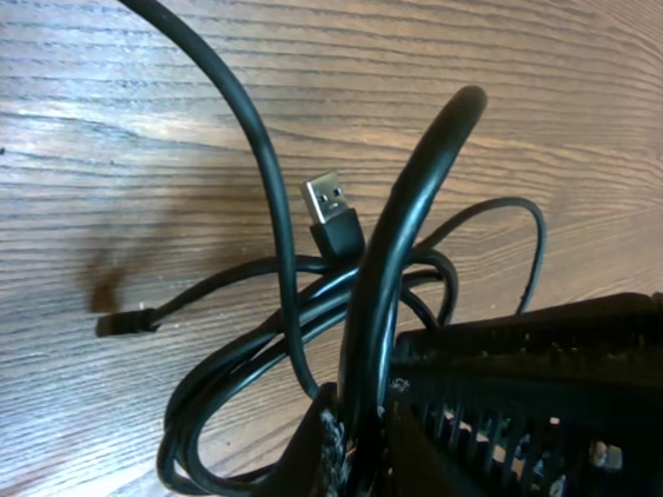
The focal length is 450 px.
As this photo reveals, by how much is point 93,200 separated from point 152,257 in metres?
0.034

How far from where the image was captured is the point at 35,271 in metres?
0.181

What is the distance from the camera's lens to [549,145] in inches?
15.25

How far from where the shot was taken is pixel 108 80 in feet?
0.600

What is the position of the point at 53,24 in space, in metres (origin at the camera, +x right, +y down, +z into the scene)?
(-0.100, -0.081, 0.170)

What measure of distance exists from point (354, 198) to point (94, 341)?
0.493 ft

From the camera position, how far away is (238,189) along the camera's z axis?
0.732ft

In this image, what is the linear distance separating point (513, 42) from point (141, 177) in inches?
11.15

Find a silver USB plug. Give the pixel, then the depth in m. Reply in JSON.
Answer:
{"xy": [329, 207], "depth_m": 0.132}

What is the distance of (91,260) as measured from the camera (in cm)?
19.2

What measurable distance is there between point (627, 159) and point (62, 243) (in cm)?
55.8

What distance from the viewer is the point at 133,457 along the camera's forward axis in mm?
218

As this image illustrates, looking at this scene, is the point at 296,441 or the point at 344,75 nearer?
the point at 296,441

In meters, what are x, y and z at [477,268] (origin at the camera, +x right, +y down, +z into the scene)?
(0.118, 0.016, 0.355)

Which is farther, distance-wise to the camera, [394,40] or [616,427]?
[394,40]

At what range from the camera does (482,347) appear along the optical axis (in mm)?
136

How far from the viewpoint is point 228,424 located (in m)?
0.246

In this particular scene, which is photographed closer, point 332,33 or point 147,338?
point 147,338
